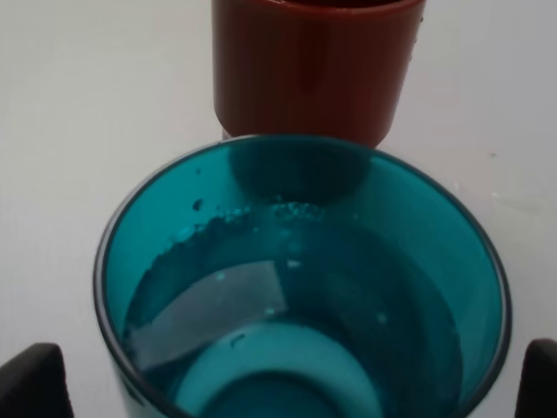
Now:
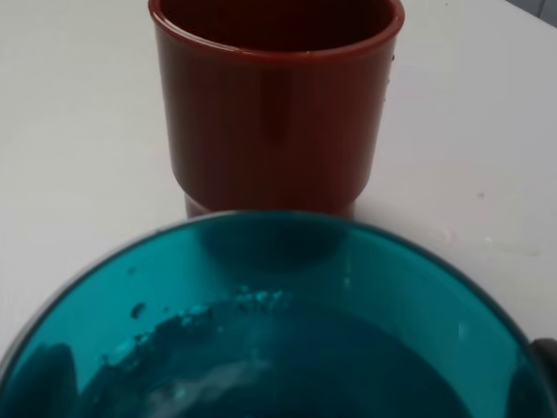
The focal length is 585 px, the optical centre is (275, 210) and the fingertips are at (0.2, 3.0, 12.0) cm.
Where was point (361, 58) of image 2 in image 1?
[393, 17]
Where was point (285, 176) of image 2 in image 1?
[315, 119]
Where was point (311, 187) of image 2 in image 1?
[338, 130]
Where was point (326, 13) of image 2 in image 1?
out of view
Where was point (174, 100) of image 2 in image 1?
[221, 42]
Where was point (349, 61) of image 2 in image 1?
[381, 19]
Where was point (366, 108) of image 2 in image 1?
[393, 63]
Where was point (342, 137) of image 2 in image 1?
[369, 87]
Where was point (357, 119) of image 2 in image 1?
[384, 73]
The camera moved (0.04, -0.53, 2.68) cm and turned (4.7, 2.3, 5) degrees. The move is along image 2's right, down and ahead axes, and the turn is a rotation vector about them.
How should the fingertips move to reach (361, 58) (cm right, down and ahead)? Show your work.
Same point in image 1: (393, 17)
Lens distortion: small
Corrected for the turn = (393, 17) rotated by (-4.7, -2.3, -5) degrees = (352, 62)
Shift in x = 352 - 361 = -9 px, too small to triangulate
Estimated depth ≈ 17.3 cm
Right of the camera = (x - centre x) * depth / focal length = (361 - 275) * 17.3 / 585 = 2.5 cm
Down from the camera = (y - centre y) * depth / focal length = (58 - 210) * 17.3 / 585 = -4.5 cm
Offset = (right, down, depth) - fingertips = (2.5, -4.5, 17.3) - (0.2, 3.0, 12.0) = (2.3, -7.5, 5.3) cm
Would closing now pinch that exact spot? no
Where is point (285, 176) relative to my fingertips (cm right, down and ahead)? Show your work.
Same point in image 1: (315, 119)
Lens distortion: small
Corrected for the turn = (315, 119) rotated by (-4.7, -2.3, -5) degrees = (285, 166)
Shift in y = 166 - 176 = -10 px
Pixels from centre = 166 - 210 = -44 px
Depth = (focal length * move down - pixels from centre * move ahead) / shift = (585 * (-0.53) - (-44) * 2.68) / (-10) = (-310.05 - (-117.92)) / (-10) = -192.13 / (-10) = 19.2 cm
Right of the camera = (x - centre x) * depth / focal length = (285 - 275) * 19.2 / 585 = 0.3 cm
Down from the camera = (y - centre y) * depth / focal length = (176 - 210) * 19.2 / 585 = -1.1 cm
Offset = (right, down, depth) - fingertips = (0.3, -1.1, 19.2) - (0.2, 3.0, 12.0) = (0.1, -4.1, 7.2) cm
Would closing now pinch that exact spot? no
